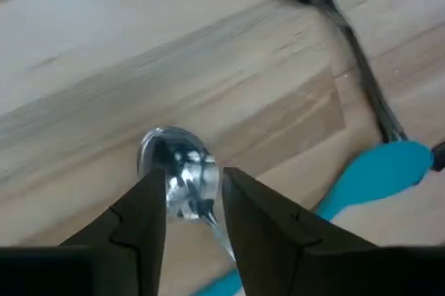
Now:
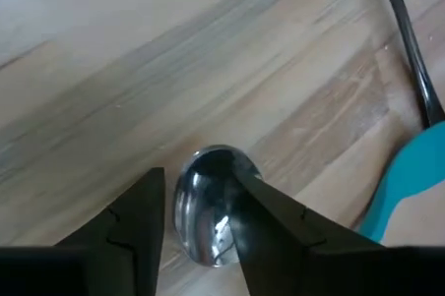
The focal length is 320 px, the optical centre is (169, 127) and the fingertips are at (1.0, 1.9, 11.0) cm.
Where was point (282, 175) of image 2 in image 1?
[236, 163]
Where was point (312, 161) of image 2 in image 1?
[266, 157]
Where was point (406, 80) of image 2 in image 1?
[367, 103]
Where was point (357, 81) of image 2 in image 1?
[315, 99]
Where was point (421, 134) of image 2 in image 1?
[373, 149]
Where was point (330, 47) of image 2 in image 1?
[289, 71]
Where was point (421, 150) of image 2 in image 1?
[374, 163]
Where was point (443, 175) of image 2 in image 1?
[392, 190]
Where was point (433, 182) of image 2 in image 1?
[382, 195]
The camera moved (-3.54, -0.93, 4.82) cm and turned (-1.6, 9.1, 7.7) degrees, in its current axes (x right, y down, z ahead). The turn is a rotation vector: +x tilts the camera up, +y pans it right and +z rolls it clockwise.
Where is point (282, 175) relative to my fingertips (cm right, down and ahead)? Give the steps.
In image 1: (236, 163)
Lens distortion: small
Without the rotation = (236, 163) rotated by (1.6, -9.1, -7.7) degrees = (188, 148)
Disparity in x = 188 − 282 = -94 px
Pixels from centre = 188 − 169 = 19 px
Depth = (focal length × move right − pixels from centre × move ahead) ÷ disparity = (320 × (-3.54) − 19 × 4.82) ÷ (-94) = (-1132.8 − 91.58) ÷ (-94) = -1224.38 ÷ (-94) = 13.0 cm
Right of the camera = (x − centre x) × depth ÷ focal length = (282 − 169) × 13.0 ÷ 320 = 4.6 cm
Down from the camera = (y − centre y) × depth ÷ focal length = (175 − 127) × 13.0 ÷ 320 = 1.9 cm
Offset = (right, down, depth) − fingertips = (4.6, 1.9, 13.0) − (1.0, 1.9, 11.0) = (3.6, 0.0, 2.0) cm
Between the fingers? no
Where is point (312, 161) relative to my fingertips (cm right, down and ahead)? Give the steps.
In image 1: (266, 157)
Lens distortion: small
Without the rotation = (266, 157) rotated by (1.6, -9.1, -7.7) degrees = (215, 138)
Disparity in x = 215 − 312 = -97 px
Pixels from centre = 215 − 169 = 46 px
Depth = (focal length × move right − pixels from centre × move ahead) ÷ disparity = (320 × (-3.54) − 46 × 4.82) ÷ (-97) = (-1132.8 − 221.72) ÷ (-97) = -1354.52 ÷ (-97) = 14.0 cm
Right of the camera = (x − centre x) × depth ÷ focal length = (312 − 169) × 14.0 ÷ 320 = 6.3 cm
Down from the camera = (y − centre y) × depth ÷ focal length = (161 − 127) × 14.0 ÷ 320 = 1.5 cm
Offset = (right, down, depth) − fingertips = (6.3, 1.5, 14.0) − (1.0, 1.9, 11.0) = (5.3, -0.4, 3.0) cm
Between the fingers? no
